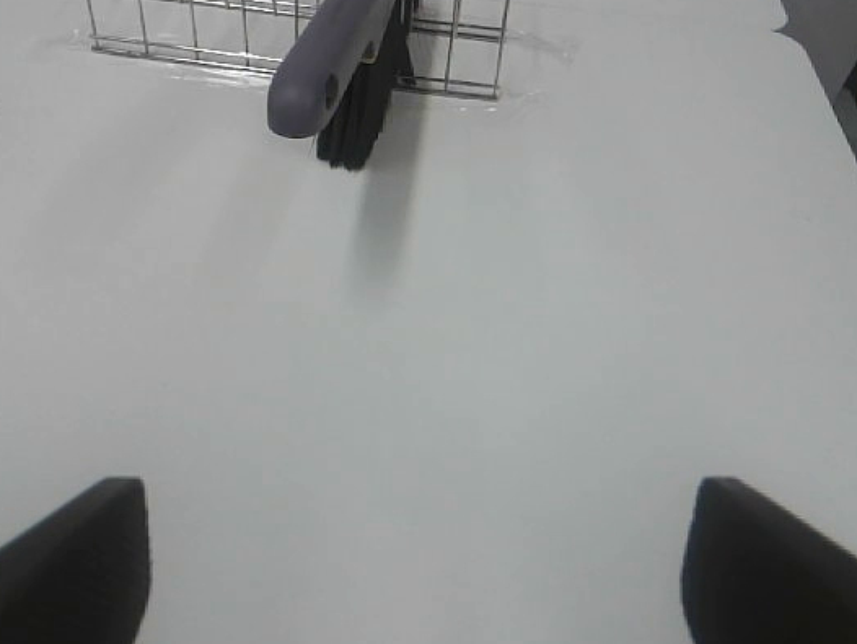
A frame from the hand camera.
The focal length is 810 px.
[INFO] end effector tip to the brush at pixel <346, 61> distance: 0.317 m
